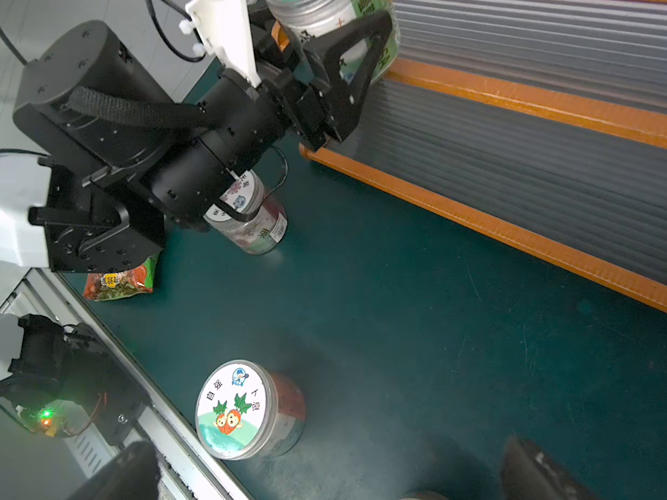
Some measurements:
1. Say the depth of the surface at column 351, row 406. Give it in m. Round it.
0.40m.
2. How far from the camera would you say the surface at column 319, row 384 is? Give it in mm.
420mm.
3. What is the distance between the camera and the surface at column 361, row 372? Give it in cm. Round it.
41cm.
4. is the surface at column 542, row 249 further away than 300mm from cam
Yes.
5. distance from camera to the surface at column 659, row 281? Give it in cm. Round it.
35cm.
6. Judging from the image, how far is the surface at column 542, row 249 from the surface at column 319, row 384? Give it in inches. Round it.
11in.
